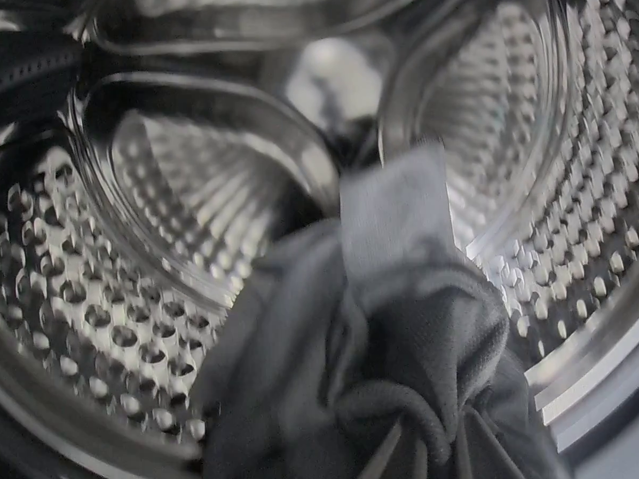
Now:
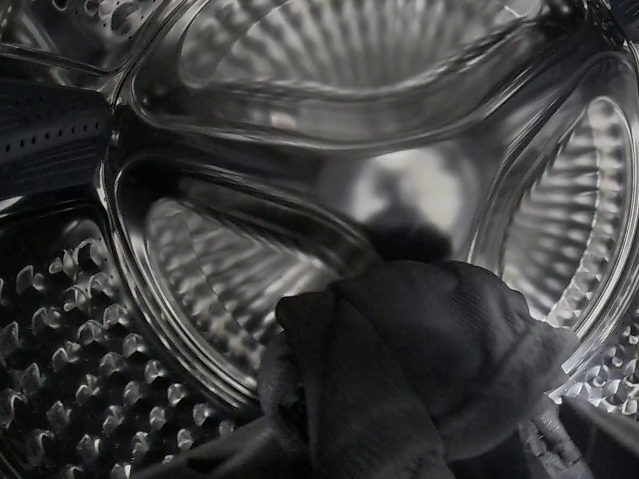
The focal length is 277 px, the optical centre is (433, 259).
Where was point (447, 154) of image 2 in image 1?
[367, 44]
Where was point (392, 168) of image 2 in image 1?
[321, 58]
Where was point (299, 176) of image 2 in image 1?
[242, 74]
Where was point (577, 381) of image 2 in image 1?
[504, 251]
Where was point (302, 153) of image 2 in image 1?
[245, 53]
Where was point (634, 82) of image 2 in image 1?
out of view
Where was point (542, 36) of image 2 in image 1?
out of view
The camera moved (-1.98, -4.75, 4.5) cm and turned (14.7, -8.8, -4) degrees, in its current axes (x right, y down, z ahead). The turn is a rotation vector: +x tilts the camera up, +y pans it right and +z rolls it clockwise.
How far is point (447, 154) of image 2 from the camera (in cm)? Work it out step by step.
Match in image 1: (367, 44)
Lens distortion: too large to triangulate
Estimated depth ~ 16.7 cm
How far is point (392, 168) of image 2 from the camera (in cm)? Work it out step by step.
Match in image 1: (321, 58)
Lens distortion: too large to triangulate
Estimated depth ~ 16.2 cm
